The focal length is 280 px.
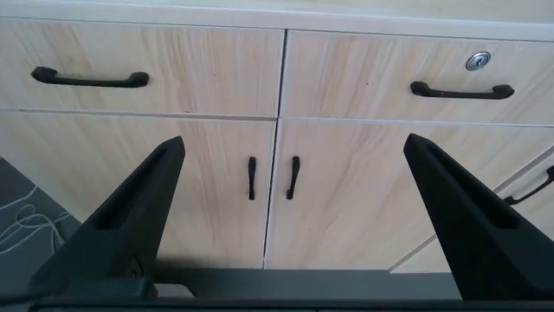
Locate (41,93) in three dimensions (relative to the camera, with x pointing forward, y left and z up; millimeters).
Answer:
(362, 297, 83)

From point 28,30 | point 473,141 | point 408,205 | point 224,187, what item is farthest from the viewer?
point 408,205

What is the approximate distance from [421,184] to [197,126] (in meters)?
0.356

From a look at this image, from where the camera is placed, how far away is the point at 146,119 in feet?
1.332

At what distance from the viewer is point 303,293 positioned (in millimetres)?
1024

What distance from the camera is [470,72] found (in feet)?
1.132

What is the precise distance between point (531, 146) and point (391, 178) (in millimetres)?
227

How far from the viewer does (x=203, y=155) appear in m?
0.485

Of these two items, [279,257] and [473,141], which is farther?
[279,257]

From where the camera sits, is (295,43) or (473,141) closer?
(295,43)

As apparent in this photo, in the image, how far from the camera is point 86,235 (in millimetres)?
72

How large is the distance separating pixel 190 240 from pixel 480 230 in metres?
0.897

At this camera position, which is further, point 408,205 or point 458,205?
point 408,205

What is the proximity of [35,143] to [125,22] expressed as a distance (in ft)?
1.013

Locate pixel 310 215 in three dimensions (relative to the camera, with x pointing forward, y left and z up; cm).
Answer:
(71.2, -8.9, -14.3)

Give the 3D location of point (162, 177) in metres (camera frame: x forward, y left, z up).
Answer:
(0.097, 0.038, -0.006)

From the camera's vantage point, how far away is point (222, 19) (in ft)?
0.934

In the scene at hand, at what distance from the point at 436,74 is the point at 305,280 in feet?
2.932

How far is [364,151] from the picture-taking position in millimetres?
490

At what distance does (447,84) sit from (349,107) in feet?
0.405

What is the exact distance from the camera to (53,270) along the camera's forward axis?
63mm

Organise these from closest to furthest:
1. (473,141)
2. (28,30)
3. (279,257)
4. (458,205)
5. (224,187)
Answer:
(458,205) → (28,30) → (473,141) → (224,187) → (279,257)

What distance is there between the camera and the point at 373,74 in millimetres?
345
